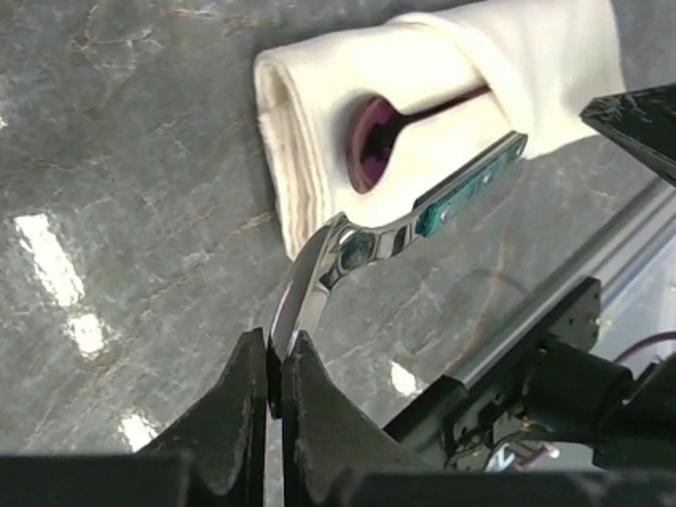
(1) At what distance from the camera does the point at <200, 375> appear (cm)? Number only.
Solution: 26.3
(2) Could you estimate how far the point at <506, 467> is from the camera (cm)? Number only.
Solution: 52.0
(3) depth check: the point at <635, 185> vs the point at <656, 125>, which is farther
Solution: point at <635, 185>
